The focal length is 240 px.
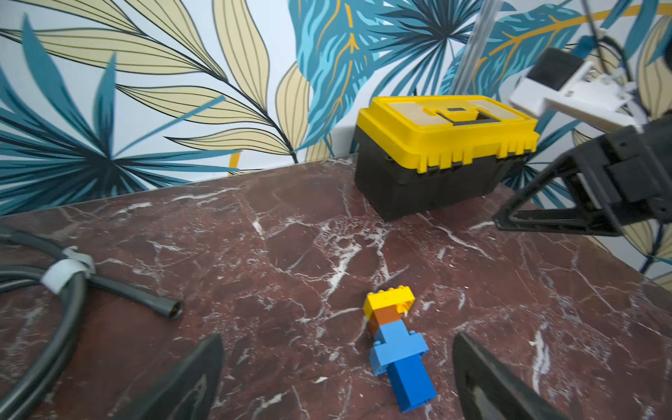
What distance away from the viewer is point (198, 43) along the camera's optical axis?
38.7 centimetres

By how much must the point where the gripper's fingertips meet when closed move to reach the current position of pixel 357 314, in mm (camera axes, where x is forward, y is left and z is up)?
(234, -31, -89)

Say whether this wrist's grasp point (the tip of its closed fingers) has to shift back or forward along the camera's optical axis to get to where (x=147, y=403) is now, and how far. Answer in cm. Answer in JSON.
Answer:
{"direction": "back", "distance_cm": 3.5}

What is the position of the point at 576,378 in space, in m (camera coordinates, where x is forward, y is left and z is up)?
(0.303, -0.311, -0.206)

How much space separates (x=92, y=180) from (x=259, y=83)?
1.123ft

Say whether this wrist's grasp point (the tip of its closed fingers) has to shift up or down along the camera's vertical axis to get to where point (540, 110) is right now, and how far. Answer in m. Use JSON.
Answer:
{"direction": "up", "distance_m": 0.133}

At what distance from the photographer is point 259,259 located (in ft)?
1.217

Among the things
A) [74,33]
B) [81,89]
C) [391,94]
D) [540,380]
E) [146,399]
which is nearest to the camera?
[146,399]

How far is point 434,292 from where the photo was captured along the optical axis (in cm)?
37.2

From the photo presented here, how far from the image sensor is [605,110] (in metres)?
0.187

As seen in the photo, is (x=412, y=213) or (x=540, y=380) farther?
(x=412, y=213)

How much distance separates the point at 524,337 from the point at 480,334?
0.215ft

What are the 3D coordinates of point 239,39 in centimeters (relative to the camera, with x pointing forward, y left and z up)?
(41.2, 16.9, 27.6)

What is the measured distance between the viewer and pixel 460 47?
2.198 feet

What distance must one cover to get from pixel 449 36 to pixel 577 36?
26.3 centimetres

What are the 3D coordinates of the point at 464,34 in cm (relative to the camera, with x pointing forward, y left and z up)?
(65.1, -35.6, 45.0)

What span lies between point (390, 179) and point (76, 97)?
50.3 cm

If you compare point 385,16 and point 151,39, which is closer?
point 151,39

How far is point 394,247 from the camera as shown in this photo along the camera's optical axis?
429 millimetres

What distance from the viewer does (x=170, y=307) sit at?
0.281 metres

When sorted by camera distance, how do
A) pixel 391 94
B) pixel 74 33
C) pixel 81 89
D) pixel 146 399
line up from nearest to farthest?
pixel 146 399, pixel 74 33, pixel 81 89, pixel 391 94

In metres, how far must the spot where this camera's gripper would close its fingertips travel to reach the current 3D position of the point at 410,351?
0.222

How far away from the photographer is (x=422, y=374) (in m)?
0.258

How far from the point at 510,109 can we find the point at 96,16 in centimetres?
72.7

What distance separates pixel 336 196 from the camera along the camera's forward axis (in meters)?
0.510

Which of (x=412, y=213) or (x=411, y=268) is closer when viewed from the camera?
(x=411, y=268)

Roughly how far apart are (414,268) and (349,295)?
0.419 ft
